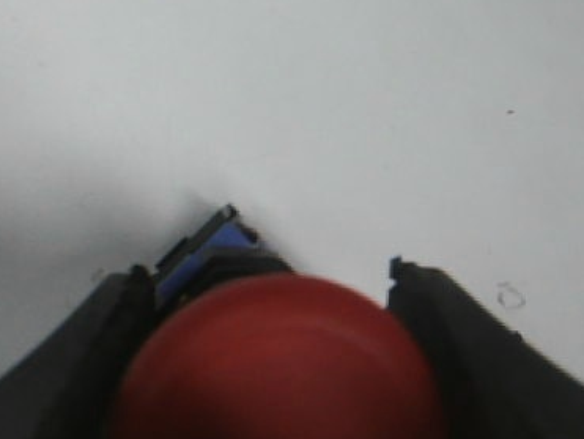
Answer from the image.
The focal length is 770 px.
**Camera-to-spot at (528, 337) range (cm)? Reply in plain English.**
20.5 centimetres or so.

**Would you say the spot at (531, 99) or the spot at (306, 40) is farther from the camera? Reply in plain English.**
I'd go with the spot at (531, 99).

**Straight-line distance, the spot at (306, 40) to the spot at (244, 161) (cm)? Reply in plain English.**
Best guess: 3.2 centimetres.

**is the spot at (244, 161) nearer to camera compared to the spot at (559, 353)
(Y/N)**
Y

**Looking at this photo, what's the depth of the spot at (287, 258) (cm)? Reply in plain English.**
I'd say 17.4 centimetres.

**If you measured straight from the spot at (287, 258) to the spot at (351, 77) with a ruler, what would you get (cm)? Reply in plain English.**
That's roughly 4.5 centimetres.

